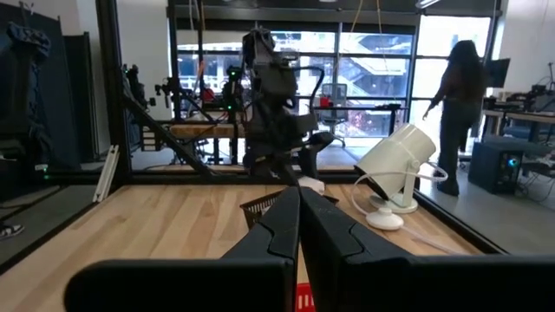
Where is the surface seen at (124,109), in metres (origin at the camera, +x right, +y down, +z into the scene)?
(-0.379, -0.111, 0.705)

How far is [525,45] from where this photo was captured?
11.561 feet

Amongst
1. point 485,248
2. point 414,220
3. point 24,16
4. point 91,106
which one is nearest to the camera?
point 485,248

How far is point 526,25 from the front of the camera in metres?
3.531

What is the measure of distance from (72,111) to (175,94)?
1719mm

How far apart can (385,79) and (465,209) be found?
96.76 inches

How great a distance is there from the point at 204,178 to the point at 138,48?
3.221 meters

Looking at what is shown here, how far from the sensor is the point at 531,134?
125.22 inches

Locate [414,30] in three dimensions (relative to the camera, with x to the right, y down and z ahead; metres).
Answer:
(2.067, -1.825, 4.152)

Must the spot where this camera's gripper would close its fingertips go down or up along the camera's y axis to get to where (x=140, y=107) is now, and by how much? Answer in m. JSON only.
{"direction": "up", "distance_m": 0.138}

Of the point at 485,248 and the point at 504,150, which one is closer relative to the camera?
the point at 485,248

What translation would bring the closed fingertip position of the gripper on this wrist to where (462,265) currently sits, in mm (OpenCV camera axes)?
(13, -4, -74)

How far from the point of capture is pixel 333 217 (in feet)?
0.257

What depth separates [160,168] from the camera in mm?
841

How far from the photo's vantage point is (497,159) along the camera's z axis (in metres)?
2.780

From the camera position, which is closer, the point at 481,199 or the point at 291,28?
the point at 481,199

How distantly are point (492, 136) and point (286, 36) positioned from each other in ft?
9.833

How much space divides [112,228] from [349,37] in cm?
436.5

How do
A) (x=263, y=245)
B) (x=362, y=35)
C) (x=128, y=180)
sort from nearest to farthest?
1. (x=263, y=245)
2. (x=128, y=180)
3. (x=362, y=35)

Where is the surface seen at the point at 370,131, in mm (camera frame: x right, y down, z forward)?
(1509, -358, 4476)

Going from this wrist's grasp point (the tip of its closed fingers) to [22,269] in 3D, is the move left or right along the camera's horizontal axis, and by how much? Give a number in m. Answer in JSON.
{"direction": "left", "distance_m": 0.373}

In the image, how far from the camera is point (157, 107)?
2355 millimetres

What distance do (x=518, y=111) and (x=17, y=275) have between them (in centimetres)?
421.6

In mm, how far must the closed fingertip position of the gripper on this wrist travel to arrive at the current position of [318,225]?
34

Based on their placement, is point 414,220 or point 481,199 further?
point 481,199

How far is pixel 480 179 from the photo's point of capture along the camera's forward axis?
2.989 metres

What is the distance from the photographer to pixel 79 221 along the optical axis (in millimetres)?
544
